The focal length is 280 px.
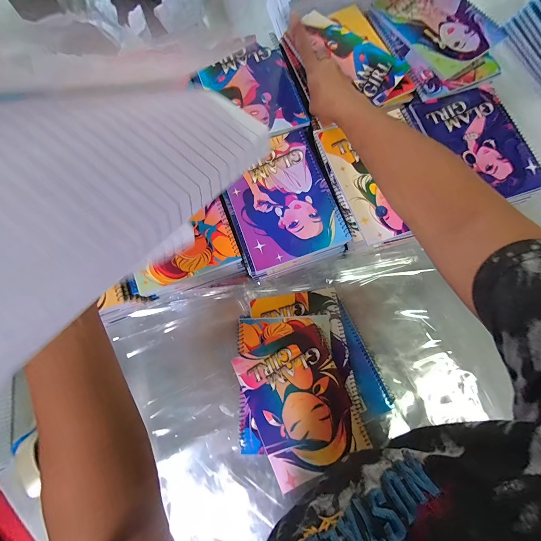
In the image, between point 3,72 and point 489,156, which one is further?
point 3,72

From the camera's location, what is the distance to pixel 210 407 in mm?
439

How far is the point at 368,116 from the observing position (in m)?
0.319

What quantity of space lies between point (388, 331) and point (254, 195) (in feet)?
1.045

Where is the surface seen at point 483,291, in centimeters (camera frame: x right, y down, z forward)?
(16.5, 1.7, 21.3)

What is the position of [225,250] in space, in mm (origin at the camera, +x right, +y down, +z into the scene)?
(-64, -29, 392)

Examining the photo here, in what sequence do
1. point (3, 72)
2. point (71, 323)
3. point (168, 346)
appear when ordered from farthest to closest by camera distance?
point (3, 72) > point (168, 346) > point (71, 323)

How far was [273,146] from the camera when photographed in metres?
0.430

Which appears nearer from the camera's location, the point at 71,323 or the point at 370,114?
the point at 71,323

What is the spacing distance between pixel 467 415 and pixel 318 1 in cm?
76.1

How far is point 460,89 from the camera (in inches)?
18.21

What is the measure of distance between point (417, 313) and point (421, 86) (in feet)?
1.246

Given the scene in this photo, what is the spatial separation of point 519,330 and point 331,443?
1.019ft

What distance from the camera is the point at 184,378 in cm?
44.5

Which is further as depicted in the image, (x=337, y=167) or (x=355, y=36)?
(x=355, y=36)

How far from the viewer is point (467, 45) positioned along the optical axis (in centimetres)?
47.1

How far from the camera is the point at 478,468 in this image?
0.679 ft

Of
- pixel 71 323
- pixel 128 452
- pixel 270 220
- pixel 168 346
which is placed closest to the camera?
pixel 71 323

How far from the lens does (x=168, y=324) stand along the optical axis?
44.8 centimetres

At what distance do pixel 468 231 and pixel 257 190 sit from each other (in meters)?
0.275

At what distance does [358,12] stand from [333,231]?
416mm

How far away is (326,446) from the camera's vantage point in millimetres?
402

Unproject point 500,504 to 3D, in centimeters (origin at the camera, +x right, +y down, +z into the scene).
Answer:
(14.6, 14.9, 17.5)
